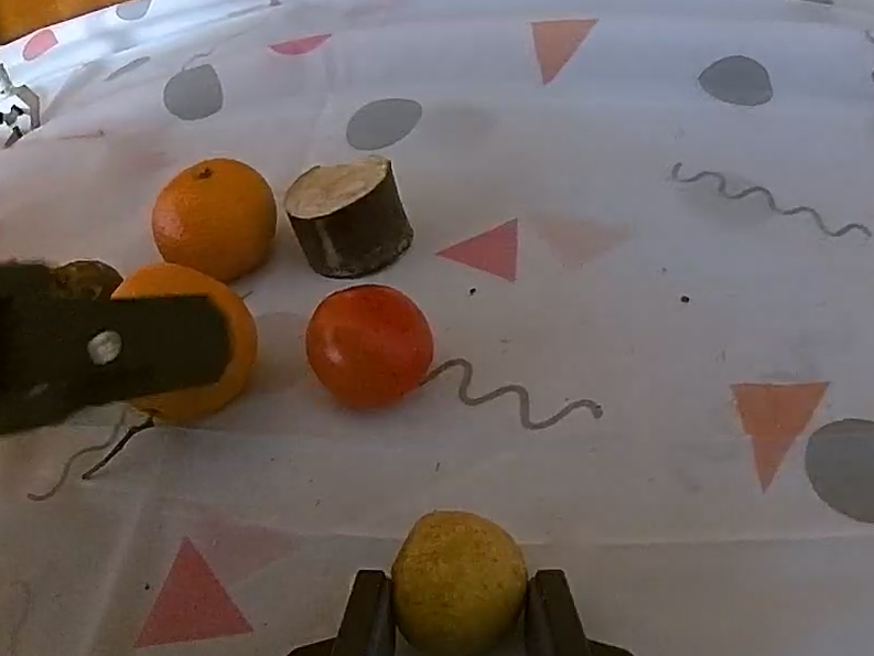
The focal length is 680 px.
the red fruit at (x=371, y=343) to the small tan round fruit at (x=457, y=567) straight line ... 6.0 centimeters
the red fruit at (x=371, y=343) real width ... 2.8 centimeters
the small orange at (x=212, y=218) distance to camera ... 18.1 centimeters
